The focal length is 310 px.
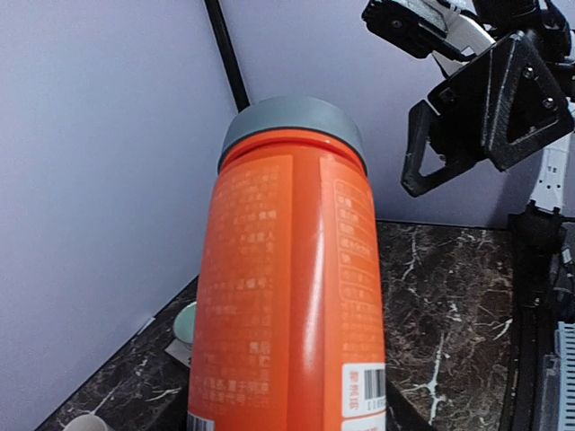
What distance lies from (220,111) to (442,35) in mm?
762

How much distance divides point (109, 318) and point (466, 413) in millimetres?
701

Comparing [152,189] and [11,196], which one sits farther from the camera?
[152,189]

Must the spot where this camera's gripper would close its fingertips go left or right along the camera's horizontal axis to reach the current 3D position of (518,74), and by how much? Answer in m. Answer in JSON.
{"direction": "right", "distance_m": 0.123}

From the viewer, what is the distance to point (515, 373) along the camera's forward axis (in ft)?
1.042

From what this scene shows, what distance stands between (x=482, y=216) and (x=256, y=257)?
79.2cm

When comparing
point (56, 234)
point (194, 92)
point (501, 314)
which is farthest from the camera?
point (194, 92)

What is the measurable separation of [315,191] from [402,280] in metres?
0.562

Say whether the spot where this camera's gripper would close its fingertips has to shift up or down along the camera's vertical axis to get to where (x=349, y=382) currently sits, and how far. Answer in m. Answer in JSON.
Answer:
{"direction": "up", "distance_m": 0.021}

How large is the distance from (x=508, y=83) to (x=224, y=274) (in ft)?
0.524

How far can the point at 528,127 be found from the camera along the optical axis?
0.466 ft

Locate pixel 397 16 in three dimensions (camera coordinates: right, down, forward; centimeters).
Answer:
(7.7, -13.1, 16.2)

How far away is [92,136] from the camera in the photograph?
0.557m

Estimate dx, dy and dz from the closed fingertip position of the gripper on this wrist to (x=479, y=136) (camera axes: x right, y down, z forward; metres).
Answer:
(0.148, -0.115, 0.101)

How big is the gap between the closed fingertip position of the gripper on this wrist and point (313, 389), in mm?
46

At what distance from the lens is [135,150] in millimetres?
645

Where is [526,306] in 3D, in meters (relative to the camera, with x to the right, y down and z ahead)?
(0.420, 0.153, 0.394)

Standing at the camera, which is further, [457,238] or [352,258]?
[457,238]

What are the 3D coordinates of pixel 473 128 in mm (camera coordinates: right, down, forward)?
(147, -67, 195)

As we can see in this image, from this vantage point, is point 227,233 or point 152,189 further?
point 152,189

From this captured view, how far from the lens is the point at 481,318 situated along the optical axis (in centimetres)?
42.3

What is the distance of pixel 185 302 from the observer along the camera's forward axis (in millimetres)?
699

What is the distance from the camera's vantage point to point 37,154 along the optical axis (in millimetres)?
463

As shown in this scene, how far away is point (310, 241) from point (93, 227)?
647 millimetres

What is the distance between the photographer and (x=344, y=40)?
644 mm

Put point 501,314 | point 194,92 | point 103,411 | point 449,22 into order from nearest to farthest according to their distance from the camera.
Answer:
point 449,22, point 501,314, point 103,411, point 194,92

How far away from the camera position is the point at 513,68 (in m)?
0.115
